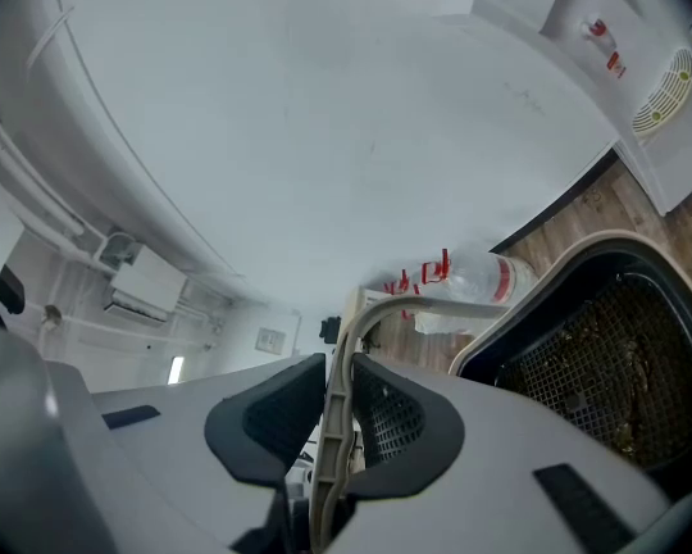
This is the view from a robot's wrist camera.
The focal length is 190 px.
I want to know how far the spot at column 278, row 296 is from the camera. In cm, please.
241.4
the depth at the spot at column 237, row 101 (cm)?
41.6
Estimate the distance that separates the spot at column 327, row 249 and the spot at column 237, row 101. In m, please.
0.885
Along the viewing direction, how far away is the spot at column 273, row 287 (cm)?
209.7
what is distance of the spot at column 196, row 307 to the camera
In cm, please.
234.3
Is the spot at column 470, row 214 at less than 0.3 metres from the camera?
no
